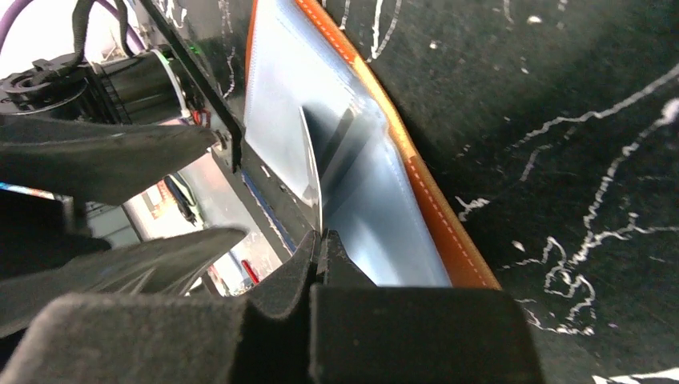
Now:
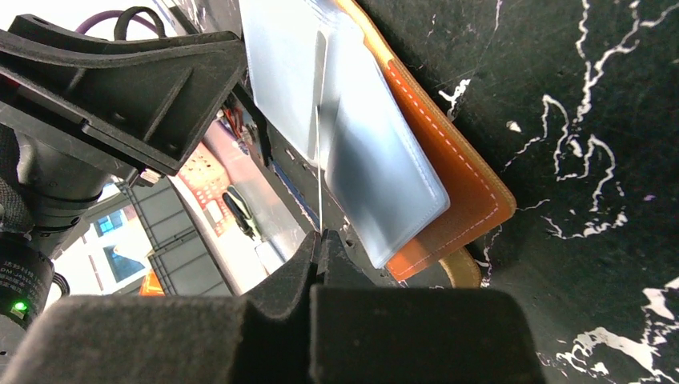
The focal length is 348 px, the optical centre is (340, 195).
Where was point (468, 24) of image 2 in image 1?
[498, 165]
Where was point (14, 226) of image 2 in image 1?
out of view
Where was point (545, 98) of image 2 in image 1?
[550, 238]
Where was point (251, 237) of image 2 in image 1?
[193, 223]
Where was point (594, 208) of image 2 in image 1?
[570, 317]
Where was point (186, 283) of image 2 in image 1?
hidden
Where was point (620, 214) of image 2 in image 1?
[588, 327]
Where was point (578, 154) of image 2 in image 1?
[567, 282]
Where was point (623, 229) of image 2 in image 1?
[588, 336]
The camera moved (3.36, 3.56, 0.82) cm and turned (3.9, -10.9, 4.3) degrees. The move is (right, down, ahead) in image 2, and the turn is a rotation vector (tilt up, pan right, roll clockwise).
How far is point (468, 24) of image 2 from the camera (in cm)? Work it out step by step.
Match in image 1: (498, 165)
Lens distortion: small
With the camera's turn undone = (498, 165) rotated by (-3.9, 10.9, -4.3) degrees = (583, 171)
Disparity in y = 171 − 24 = 147 px
Pixels from centre = 171 − 195 = -24 px
Depth = (focal length × move down − pixels from centre × move ahead) / disparity = (348 × 3.56 − (-24) × 0.82) / 147 = (1238.88 − (-19.68)) / 147 = 1258.56 / 147 = 8.6 cm
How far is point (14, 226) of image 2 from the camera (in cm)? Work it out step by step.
Match in image 1: out of view, so can't triangulate
Depth by eye ≈ 18.8 cm
